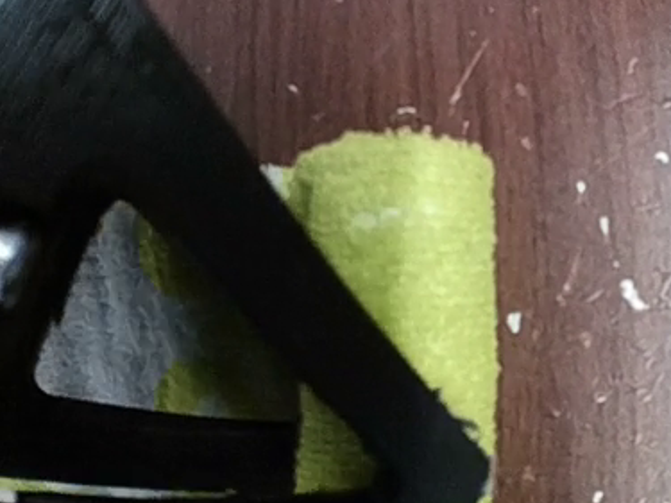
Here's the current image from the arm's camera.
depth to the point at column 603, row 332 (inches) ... 3.7
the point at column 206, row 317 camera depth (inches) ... 4.5
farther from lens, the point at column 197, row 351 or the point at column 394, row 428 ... point at column 197, row 351
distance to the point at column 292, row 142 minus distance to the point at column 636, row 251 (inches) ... 1.0
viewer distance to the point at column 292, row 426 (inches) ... 3.8
